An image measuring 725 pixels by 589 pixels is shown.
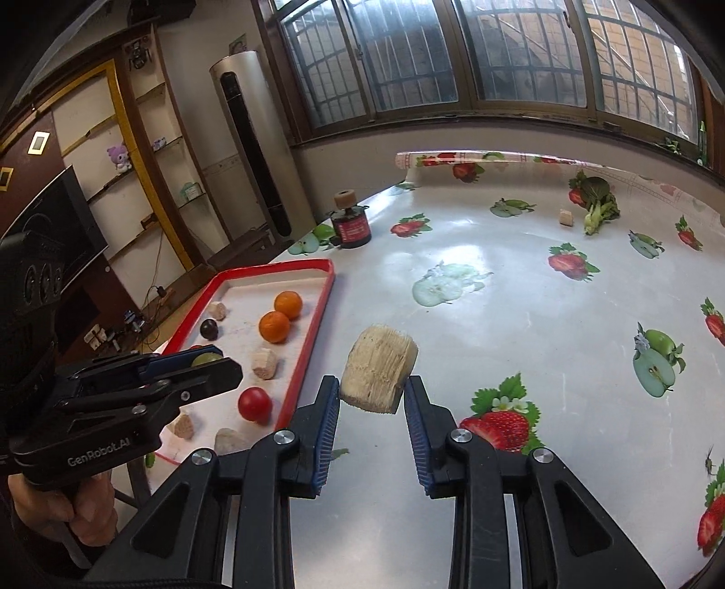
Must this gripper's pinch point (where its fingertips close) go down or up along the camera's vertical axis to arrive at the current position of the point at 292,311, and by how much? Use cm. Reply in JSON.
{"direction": "up", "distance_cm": 3.8}

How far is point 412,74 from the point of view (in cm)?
119.5

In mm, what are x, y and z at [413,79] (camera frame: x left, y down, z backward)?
(-261, -1380, -1218)

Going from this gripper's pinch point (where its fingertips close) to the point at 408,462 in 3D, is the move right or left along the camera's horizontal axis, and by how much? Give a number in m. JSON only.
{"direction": "right", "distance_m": 0.027}

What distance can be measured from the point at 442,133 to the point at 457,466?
1.516m

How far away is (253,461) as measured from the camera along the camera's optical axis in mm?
66

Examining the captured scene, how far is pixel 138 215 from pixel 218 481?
2215mm

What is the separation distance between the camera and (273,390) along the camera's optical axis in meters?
0.261

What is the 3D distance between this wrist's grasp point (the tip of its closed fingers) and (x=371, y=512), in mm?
109

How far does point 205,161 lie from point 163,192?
440mm

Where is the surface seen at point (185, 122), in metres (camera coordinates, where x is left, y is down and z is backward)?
(1.367, -1.400, -1.356)

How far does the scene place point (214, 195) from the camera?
1799 mm

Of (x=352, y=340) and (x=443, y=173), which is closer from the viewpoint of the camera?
(x=352, y=340)

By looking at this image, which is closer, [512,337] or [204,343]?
[512,337]

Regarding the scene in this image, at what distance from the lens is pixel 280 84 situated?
149.6 cm

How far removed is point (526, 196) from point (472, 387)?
451mm

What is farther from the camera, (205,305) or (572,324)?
(205,305)

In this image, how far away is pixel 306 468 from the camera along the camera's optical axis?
7.0cm

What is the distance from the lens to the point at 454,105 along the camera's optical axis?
3.674 feet

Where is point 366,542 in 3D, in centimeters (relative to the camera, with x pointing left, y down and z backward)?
(0.2, 15.8, -14.3)

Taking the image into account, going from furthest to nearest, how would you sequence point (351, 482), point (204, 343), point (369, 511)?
1. point (204, 343)
2. point (351, 482)
3. point (369, 511)

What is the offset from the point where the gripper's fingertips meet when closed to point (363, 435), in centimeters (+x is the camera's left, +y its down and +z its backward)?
(0.7, 6.3, -8.1)

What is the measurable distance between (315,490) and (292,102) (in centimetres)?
233.2

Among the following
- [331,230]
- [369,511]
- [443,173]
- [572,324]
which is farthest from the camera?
[443,173]

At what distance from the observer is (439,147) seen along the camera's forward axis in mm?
1260

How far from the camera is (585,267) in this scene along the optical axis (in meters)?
0.282

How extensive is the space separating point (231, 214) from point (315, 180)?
73.3 centimetres
